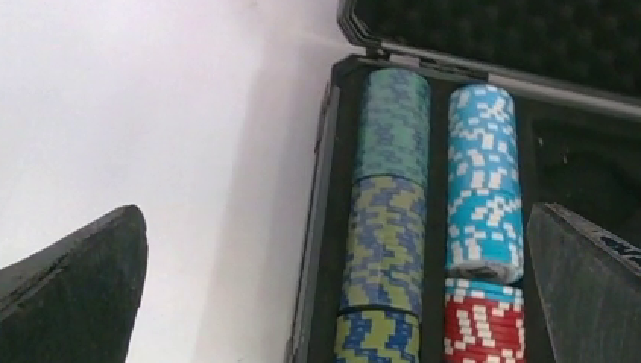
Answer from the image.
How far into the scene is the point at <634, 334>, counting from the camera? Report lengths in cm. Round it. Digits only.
10

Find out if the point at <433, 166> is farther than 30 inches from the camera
no

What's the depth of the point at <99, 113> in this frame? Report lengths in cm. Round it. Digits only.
39

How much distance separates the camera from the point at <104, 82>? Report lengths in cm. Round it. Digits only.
40

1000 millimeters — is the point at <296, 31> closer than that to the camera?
yes

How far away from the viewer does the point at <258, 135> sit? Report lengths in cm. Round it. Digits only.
40

